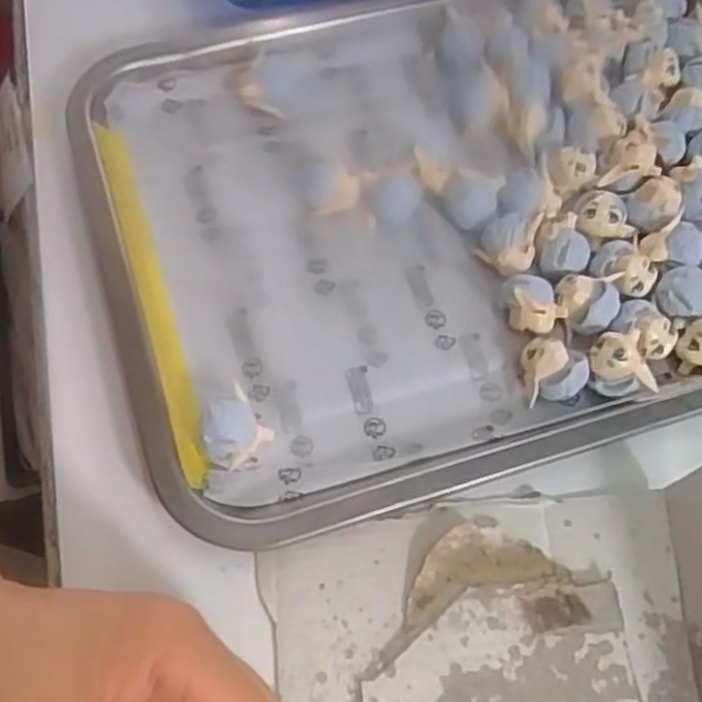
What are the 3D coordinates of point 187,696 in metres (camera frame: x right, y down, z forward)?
(-0.046, 0.097, 0.218)

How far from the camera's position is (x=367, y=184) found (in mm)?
374

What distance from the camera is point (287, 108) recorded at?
0.412 m

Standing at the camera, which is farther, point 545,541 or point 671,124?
point 671,124

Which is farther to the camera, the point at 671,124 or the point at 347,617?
the point at 671,124

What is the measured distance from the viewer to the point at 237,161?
395mm

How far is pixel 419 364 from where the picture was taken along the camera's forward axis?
0.349m

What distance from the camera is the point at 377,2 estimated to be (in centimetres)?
42.8

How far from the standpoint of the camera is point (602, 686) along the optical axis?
0.942 ft

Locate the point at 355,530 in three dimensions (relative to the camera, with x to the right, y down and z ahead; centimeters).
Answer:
(0.2, 7.1, 31.1)

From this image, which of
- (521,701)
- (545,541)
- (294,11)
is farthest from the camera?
(294,11)

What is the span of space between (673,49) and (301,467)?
29.0 cm

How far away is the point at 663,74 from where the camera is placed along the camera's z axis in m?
0.410

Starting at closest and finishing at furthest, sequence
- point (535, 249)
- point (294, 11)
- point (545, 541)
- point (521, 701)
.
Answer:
point (521, 701) → point (545, 541) → point (535, 249) → point (294, 11)

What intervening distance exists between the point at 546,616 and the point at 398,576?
0.058 metres

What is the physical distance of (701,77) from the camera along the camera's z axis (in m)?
0.410

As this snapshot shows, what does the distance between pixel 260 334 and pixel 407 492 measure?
9.8cm

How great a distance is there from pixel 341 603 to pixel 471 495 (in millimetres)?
69

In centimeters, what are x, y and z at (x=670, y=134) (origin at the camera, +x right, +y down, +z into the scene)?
(15.6, -10.5, 39.1)

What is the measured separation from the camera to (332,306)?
35.8cm

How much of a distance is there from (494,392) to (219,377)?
0.119 m

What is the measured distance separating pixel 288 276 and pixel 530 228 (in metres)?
0.111

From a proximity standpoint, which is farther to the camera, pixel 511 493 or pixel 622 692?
pixel 511 493
